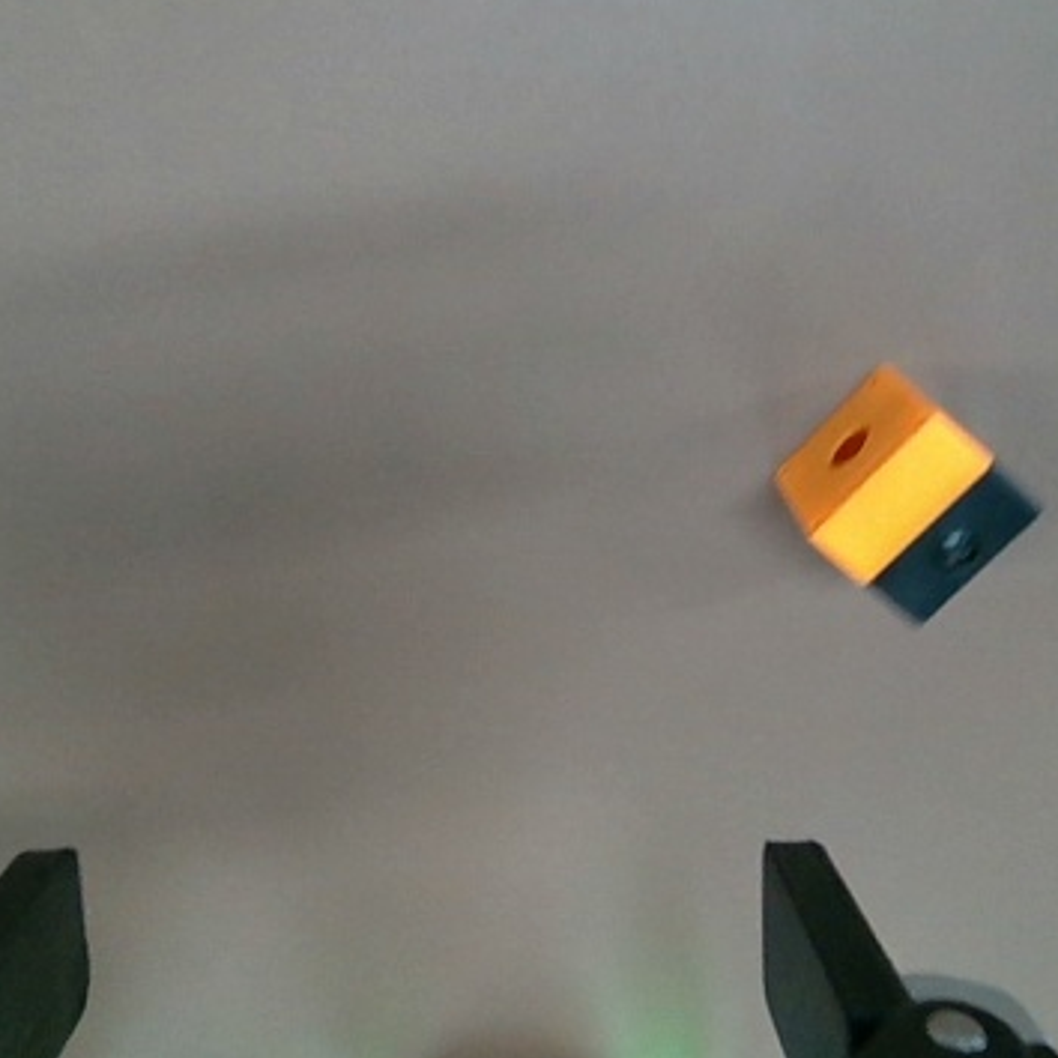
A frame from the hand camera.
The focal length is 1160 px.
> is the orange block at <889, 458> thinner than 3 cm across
No.
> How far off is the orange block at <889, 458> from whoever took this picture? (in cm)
45.6 cm.
